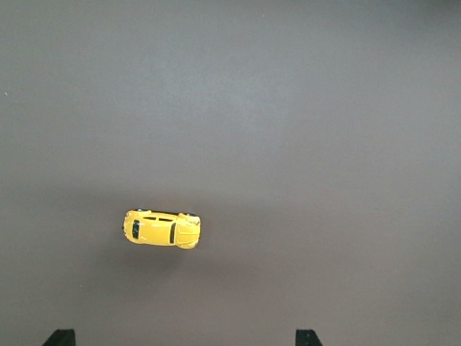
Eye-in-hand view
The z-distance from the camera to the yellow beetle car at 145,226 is 0.495 m.
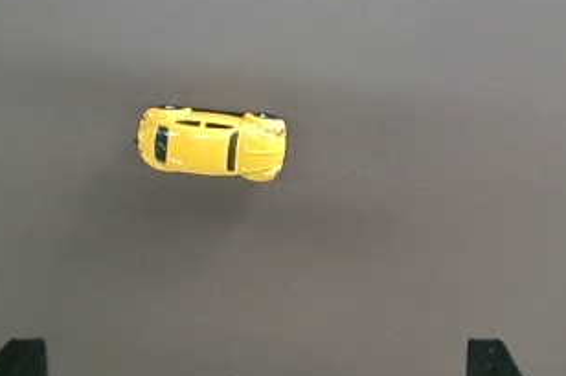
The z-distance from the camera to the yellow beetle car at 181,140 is 0.490 m.
